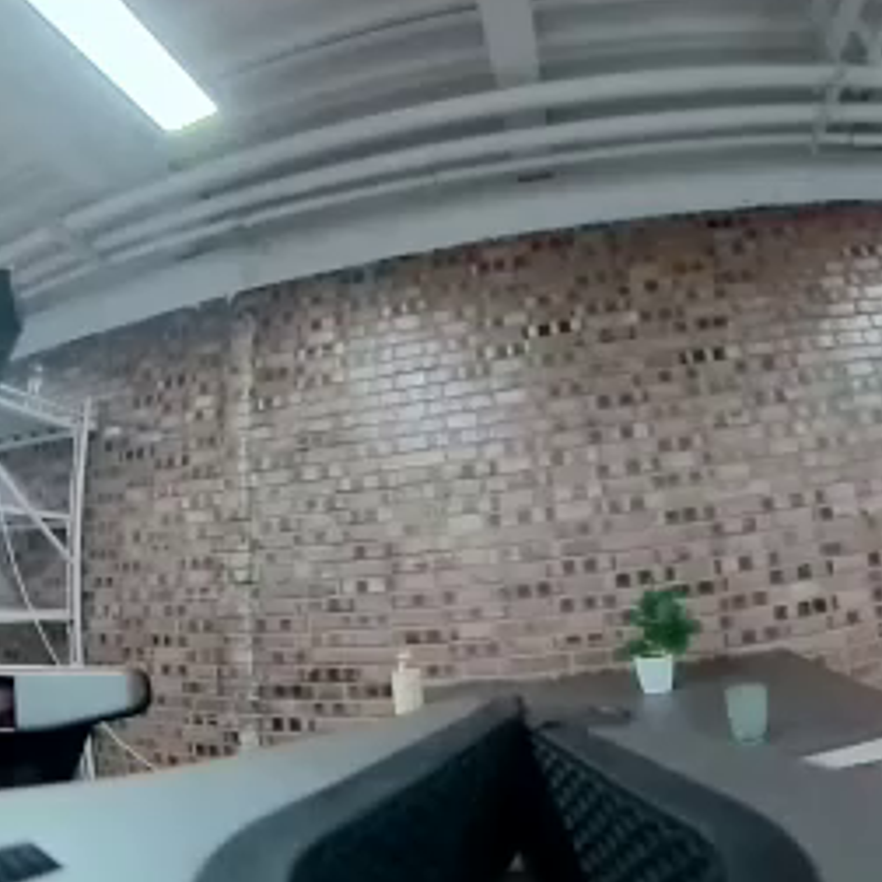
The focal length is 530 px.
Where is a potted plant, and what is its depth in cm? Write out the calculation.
Location: (663, 621)
Opposite edges: (638, 680), (676, 593)
Size in pixels = sqrt((676 - 638)^2 + (680 - 593)^2) = 95 px
Real size: about 25.2 cm
Depth = focal length * real size / size in pixels = 530 * 25.2 / 95 = 140.6 cm
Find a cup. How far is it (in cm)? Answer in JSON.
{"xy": [747, 698], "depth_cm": 89.9}
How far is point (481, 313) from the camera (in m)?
1.925
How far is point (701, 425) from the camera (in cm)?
173.6
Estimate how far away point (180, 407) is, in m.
2.010
